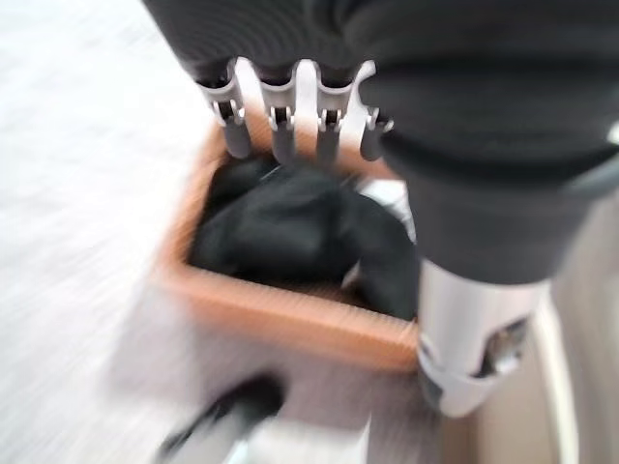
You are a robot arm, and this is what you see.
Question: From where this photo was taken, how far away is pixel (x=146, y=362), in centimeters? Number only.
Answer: 46.9

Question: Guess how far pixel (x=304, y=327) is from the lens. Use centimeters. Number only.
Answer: 37.8

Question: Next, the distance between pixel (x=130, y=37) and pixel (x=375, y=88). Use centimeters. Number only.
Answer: 100.3

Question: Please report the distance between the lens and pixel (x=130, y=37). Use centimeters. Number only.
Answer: 76.8

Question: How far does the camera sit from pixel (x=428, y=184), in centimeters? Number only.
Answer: 6.4

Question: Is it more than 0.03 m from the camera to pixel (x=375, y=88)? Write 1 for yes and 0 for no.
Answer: 1

